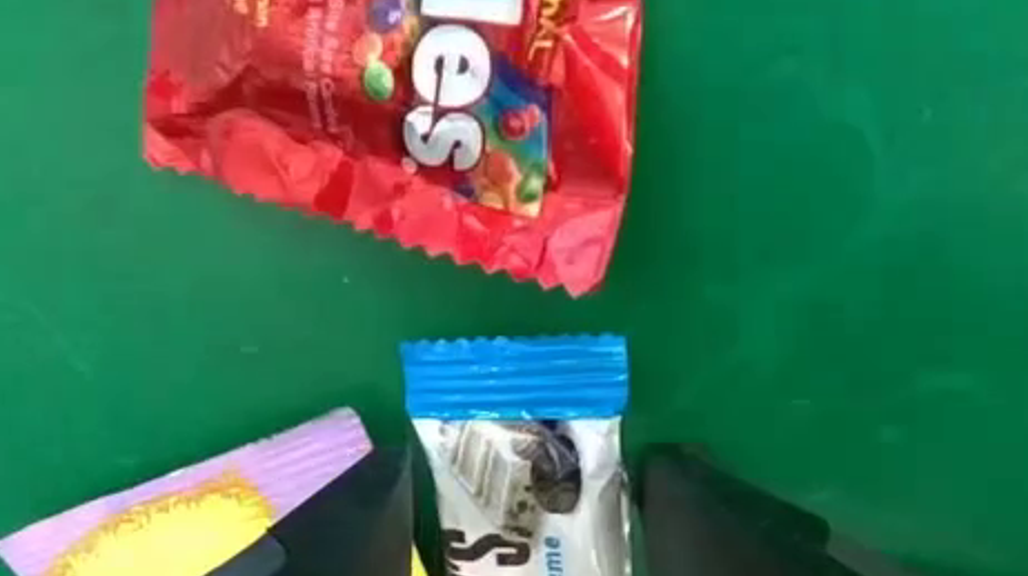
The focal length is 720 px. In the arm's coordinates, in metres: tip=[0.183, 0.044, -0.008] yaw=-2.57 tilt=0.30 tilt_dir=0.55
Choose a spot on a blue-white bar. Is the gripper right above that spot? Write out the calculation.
Blue-white bar: at (519, 525)
Going straight down, the gripper lands at: (534, 466)
Gap right in the picture ~ 0.001 m
Gap up in the picture ~ -0.003 m
Picture right, in the arm's axes = (cos(yaw), sin(yaw)) = (cos(-2.57), sin(-2.57)) = (-0.841, -0.541)
Picture up, in the arm's axes = (-sin(yaw), cos(yaw)) = (0.541, -0.841)
Move = gap right * picture right + gap up * picture up = 0.001 * (-0.841, -0.541) + (-0.003) * (0.541, -0.841) = (-0.002, 0.002) m
Goal = tip + move = (0.183, 0.044) + (-0.002, 0.002) = (0.181, 0.046) m
Length of the move = sqrt((-0.002)**2 + 0.002**2) = 0.003 m
Lined up (within 0.02 m)? 0.003 < 0.02, so yes
